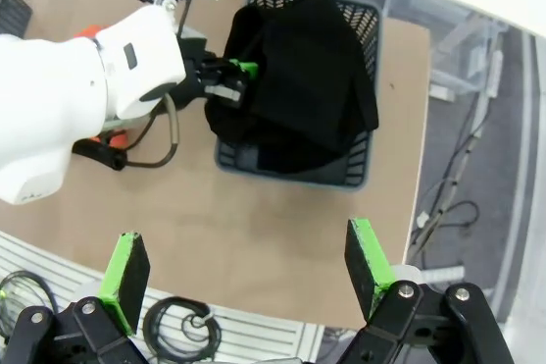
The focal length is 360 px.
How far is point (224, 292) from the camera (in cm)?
59.9
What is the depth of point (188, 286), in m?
0.604
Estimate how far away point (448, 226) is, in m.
1.429
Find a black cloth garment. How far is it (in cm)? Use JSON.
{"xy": [308, 104], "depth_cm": 45.3}
